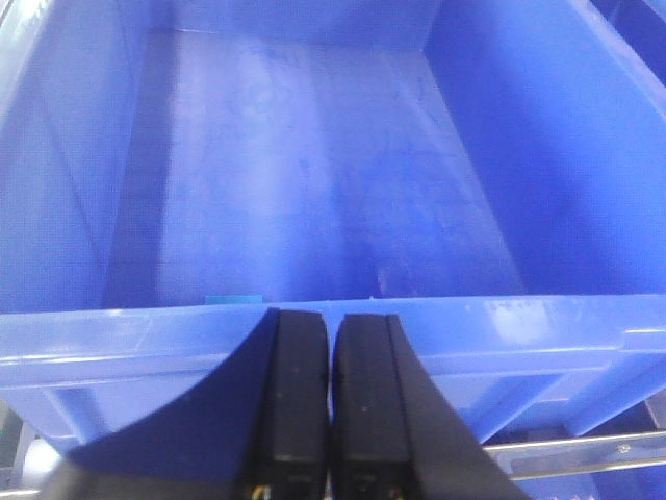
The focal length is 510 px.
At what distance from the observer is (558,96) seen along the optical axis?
0.359 metres

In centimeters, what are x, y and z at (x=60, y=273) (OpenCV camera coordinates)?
(-13.2, 2.3, 26.3)

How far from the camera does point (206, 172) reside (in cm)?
42.3

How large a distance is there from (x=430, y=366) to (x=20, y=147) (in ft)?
0.605

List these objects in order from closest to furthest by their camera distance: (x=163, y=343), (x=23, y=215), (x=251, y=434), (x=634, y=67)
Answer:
(x=251, y=434)
(x=163, y=343)
(x=23, y=215)
(x=634, y=67)

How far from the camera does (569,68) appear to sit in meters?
0.350

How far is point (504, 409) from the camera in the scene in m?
0.231

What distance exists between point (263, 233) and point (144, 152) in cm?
12.8

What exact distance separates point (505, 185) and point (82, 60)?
12.51 inches

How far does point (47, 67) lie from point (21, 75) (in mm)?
31

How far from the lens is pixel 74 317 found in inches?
5.94

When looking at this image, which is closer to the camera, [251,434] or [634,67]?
[251,434]

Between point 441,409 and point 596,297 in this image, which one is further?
point 596,297

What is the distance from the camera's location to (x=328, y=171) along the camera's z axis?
44.4 cm

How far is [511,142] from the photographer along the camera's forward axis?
16.27 inches

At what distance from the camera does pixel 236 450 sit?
65mm

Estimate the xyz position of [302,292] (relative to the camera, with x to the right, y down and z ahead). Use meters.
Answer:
(-0.014, 0.045, 0.361)

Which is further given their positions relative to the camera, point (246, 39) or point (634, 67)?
point (246, 39)

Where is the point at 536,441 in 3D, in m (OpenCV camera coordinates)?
(0.120, 0.119, 0.291)

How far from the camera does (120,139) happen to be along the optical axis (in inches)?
15.68

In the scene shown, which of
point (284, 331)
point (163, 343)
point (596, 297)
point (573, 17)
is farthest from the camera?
point (573, 17)

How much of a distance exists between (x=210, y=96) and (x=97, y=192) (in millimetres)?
190

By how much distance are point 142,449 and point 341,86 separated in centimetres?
49.9
